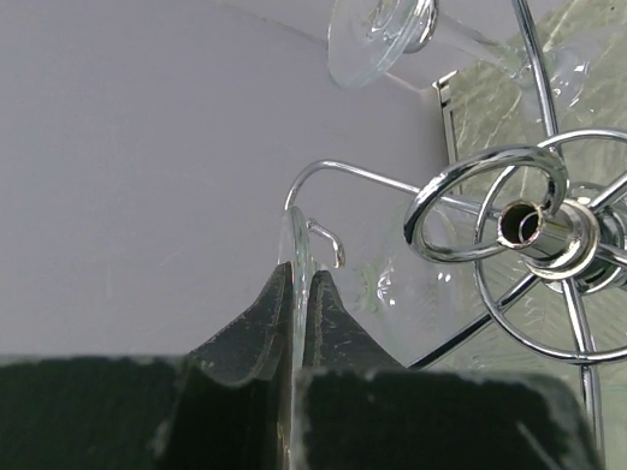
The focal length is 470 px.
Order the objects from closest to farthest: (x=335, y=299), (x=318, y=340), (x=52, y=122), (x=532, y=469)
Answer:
1. (x=532, y=469)
2. (x=318, y=340)
3. (x=335, y=299)
4. (x=52, y=122)

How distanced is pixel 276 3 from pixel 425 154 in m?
0.265

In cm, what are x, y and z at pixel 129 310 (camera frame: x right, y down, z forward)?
(-14.5, 5.9, 37.5)

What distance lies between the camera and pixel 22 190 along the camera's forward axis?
0.359 metres

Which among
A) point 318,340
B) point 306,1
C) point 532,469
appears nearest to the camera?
point 532,469

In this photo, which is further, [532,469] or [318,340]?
[318,340]

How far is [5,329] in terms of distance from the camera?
33.1 centimetres

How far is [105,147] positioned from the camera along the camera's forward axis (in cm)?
40.0

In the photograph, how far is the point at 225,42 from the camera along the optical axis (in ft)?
1.628

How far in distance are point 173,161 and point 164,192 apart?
33mm

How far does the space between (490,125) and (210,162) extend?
1.056 ft

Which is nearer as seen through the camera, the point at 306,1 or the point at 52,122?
the point at 52,122

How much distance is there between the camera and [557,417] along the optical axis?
32mm

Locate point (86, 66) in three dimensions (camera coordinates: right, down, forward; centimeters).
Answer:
(-19.8, -14.7, 40.9)

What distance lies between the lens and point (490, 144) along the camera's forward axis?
1.750ft

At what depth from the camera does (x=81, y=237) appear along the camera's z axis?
1.218 feet

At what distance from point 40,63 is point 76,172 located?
0.325 feet

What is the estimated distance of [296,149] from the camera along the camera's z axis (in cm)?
50.7

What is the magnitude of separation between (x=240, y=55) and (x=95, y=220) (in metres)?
0.238

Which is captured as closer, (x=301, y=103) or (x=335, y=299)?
(x=335, y=299)

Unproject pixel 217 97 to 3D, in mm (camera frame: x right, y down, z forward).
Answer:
(-96, -138, 472)

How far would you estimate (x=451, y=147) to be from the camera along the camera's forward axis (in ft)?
1.981

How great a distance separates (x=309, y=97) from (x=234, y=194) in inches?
6.43
